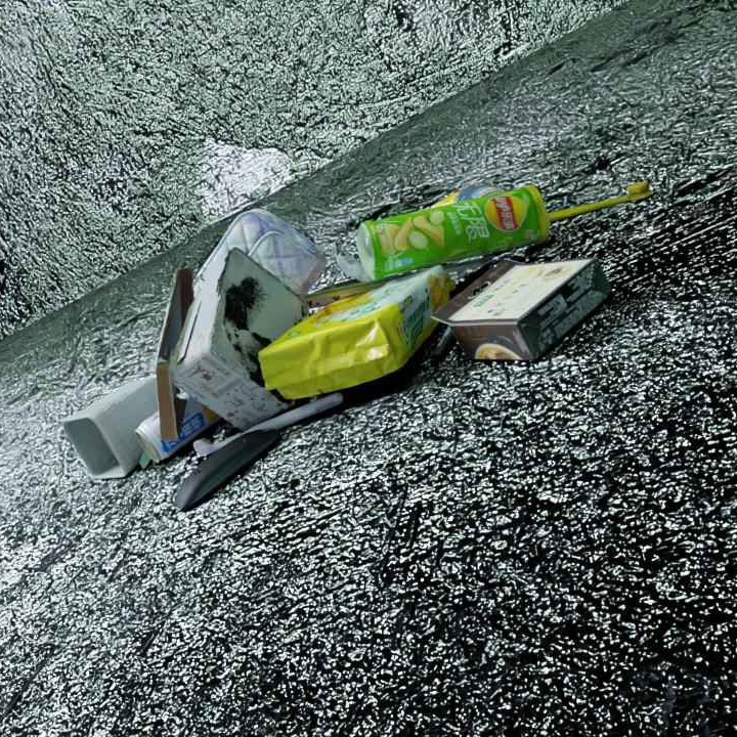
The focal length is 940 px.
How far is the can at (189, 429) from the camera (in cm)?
116.1
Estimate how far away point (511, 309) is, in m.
0.87
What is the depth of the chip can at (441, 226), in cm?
111.3
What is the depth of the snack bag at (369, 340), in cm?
104.0
